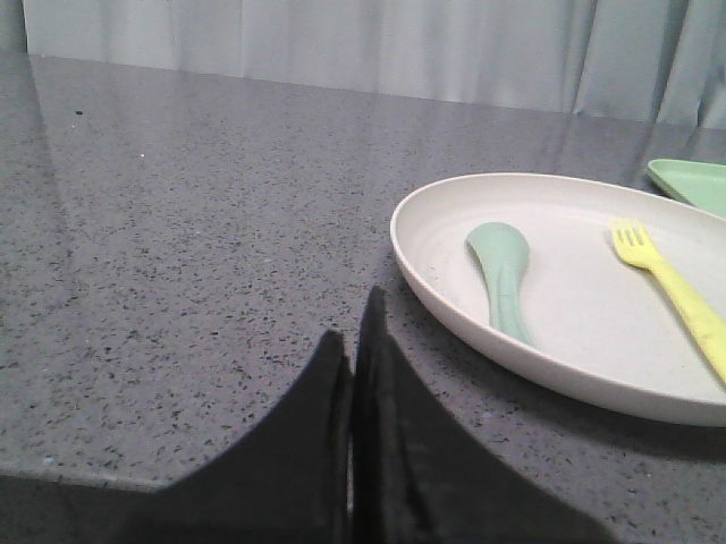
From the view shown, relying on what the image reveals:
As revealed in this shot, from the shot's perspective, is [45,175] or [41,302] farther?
[45,175]

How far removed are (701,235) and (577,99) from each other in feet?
1.398

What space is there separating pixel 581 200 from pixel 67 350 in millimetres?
330

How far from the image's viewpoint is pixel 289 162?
0.469m

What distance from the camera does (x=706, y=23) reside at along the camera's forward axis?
26.88 inches

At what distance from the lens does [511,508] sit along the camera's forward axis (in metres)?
0.060

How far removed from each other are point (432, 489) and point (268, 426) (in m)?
0.025

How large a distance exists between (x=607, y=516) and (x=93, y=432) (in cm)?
17.4

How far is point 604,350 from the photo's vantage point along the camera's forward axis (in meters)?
0.264

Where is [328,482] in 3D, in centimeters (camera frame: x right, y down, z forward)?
(-0.4, 2.7, 6.5)

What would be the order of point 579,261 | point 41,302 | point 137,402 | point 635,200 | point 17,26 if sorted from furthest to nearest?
point 17,26, point 635,200, point 579,261, point 41,302, point 137,402

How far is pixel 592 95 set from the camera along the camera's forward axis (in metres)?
0.733

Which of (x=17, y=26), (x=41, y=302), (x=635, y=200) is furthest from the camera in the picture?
(x=17, y=26)

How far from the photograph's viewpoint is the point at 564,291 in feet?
1.021

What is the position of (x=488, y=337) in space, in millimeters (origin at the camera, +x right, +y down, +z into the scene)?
(50, 36, 225)

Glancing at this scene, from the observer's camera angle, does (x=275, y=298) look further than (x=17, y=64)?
No

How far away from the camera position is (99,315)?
253 millimetres

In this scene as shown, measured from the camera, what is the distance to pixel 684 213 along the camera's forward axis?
0.369 m

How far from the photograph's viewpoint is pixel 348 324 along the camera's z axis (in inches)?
10.43

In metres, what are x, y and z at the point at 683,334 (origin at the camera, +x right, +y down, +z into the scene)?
(0.162, 0.045, 0.284)

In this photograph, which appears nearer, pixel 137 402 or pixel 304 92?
pixel 137 402

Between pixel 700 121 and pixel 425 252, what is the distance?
0.611 metres

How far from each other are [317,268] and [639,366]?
0.548 ft
